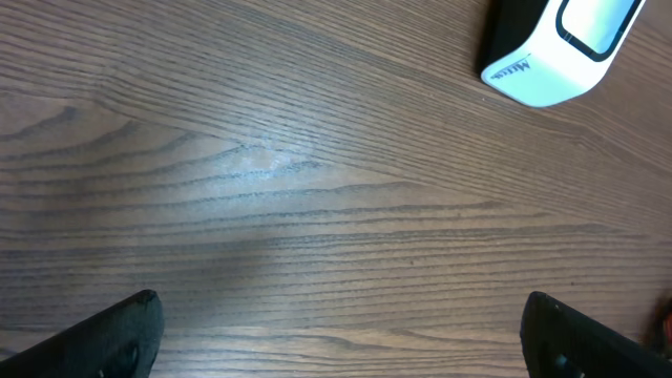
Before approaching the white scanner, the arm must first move 6.6 in right and 2.5 in up.
